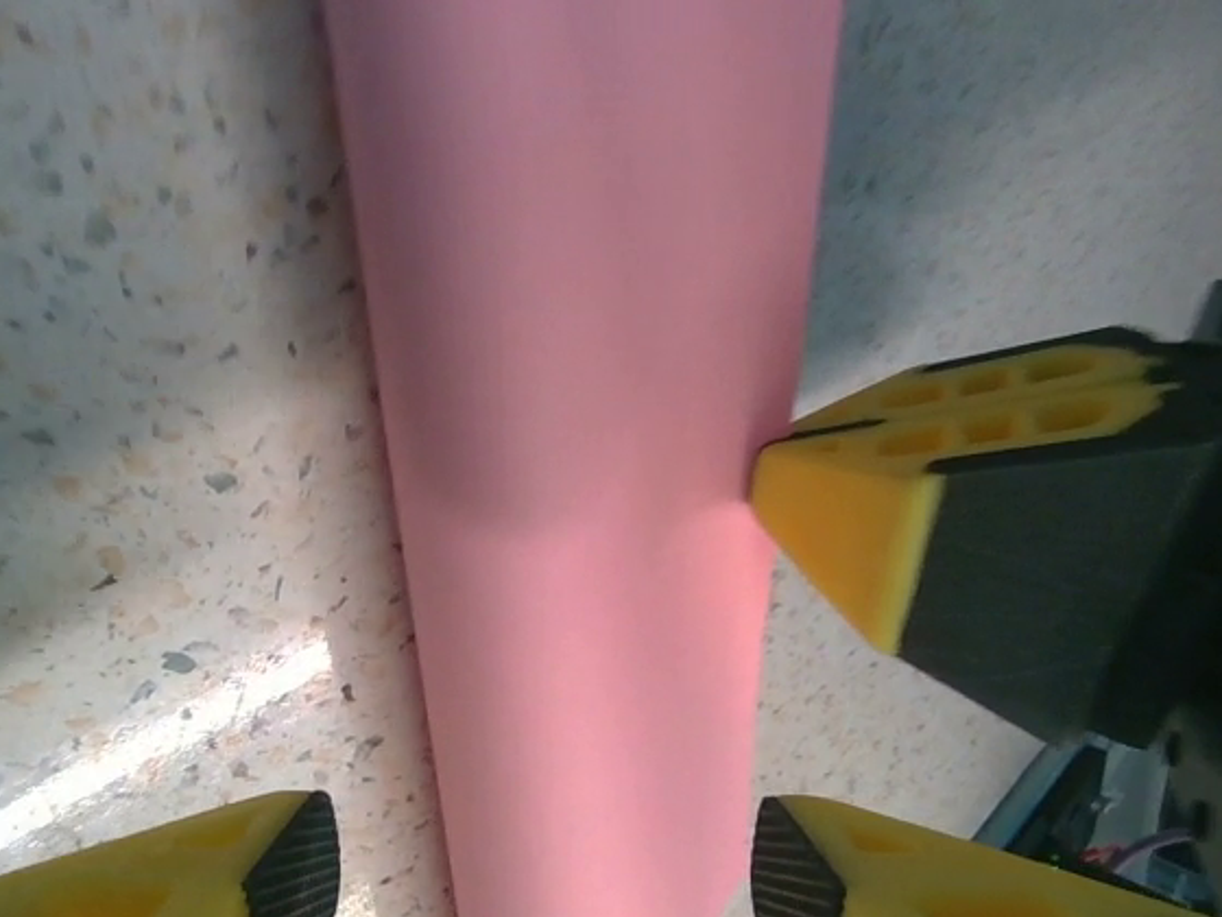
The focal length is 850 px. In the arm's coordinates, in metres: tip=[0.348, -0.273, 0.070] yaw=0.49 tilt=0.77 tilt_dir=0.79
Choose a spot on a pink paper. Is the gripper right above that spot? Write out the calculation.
Pink paper: pixel (540, 459)
Spot straight below the gripper: (302, 670)
Offset right in the image: about 0.028 m
Offset up in the image: about 0.034 m
Image right, in the arm's axes = (cos(yaw), sin(yaw)) = (cos(0.49), sin(0.49)) = (0.882, 0.471)
Image up, in the arm's axes = (-sin(yaw), cos(yaw)) = (-0.471, 0.882)
Move = offset right * image right + offset up * image up = 0.028 * (0.882, 0.471) + 0.034 * (-0.471, 0.882) = (0.009, 0.043) m
Target = tip + move = (0.348, -0.273) + (0.009, 0.043) = (0.357, -0.230) m
Length of the move = sqrt(0.009^2 + 0.043^2) = 0.044 m
Lined up (within 0.02 m)? 0.044 >= 0.02, so no
